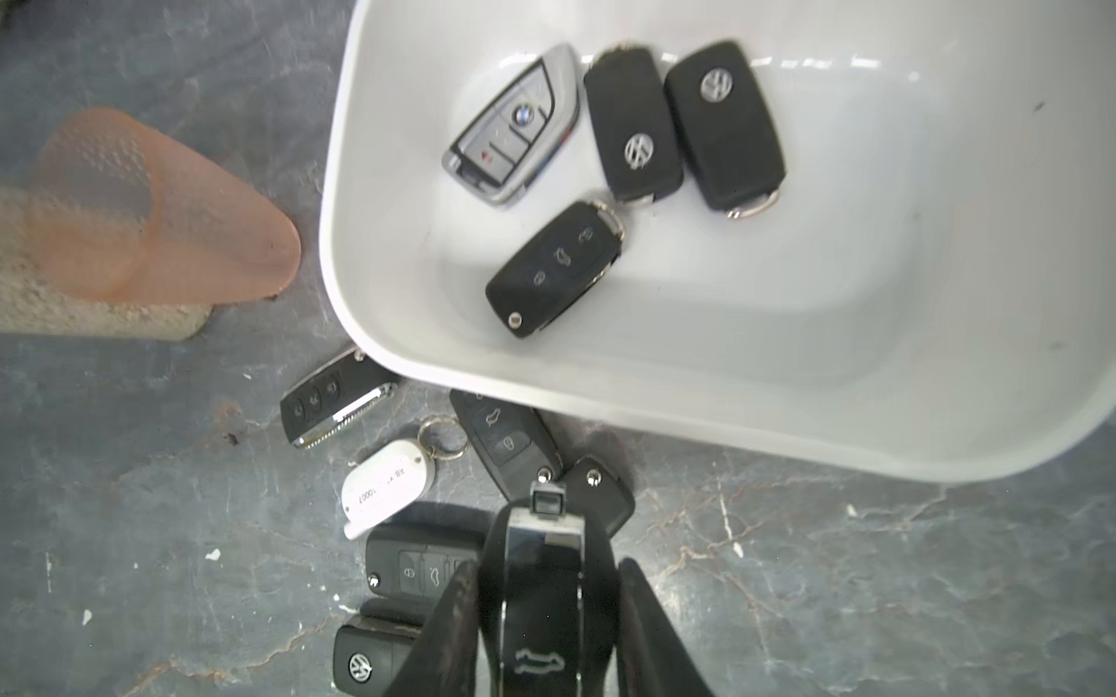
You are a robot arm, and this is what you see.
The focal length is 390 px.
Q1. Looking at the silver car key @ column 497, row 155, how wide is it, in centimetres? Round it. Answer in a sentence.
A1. The width across the silver car key @ column 497, row 155 works out to 4 centimetres.

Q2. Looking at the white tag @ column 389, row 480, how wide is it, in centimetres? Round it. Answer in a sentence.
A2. The width across the white tag @ column 389, row 480 works out to 3 centimetres.

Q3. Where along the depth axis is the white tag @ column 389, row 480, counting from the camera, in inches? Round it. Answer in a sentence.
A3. The white tag @ column 389, row 480 lies at roughly 8 inches from the camera.

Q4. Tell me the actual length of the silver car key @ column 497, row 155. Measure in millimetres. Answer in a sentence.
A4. At its longest, the silver car key @ column 497, row 155 measures roughly 71 millimetres.

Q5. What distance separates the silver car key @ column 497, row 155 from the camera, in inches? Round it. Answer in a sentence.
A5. The silver car key @ column 497, row 155 appears at a camera distance of 7 inches.

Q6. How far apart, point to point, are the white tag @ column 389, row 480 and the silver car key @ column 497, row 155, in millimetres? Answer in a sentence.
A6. The direct distance between the white tag @ column 389, row 480 and the silver car key @ column 497, row 155 works out to 160 millimetres.

